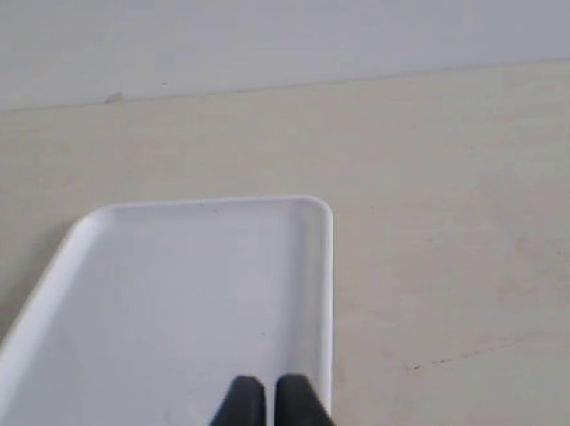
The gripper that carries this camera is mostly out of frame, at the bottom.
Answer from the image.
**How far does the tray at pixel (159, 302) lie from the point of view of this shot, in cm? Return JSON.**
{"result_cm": 39.5}

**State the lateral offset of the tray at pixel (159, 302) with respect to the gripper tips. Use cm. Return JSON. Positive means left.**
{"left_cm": 7.0}

